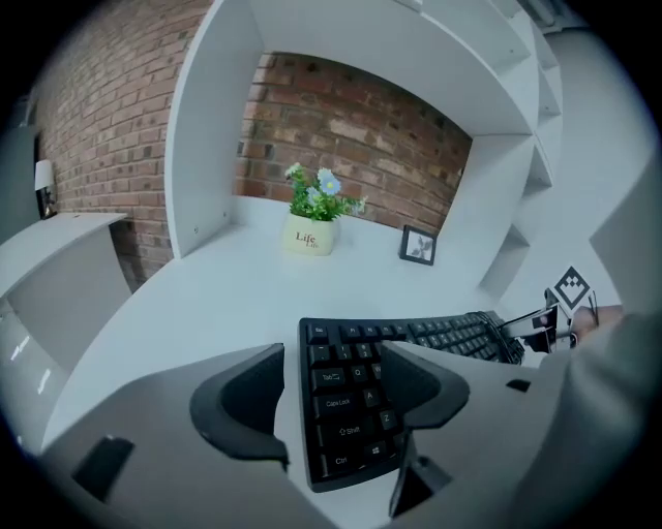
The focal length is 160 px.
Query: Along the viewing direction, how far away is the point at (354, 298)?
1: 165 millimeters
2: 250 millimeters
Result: 2
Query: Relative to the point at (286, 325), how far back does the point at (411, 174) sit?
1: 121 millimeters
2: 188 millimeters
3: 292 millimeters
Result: 3
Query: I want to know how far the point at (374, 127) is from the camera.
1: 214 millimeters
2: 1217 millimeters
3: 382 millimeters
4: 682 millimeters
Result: 3
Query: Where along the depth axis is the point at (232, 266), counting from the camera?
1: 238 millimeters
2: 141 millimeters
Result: 1
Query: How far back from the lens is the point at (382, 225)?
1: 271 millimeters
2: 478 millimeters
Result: 2
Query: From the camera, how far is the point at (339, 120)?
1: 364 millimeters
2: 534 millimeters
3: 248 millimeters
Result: 1
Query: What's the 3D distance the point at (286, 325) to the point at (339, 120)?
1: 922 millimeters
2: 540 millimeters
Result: 2
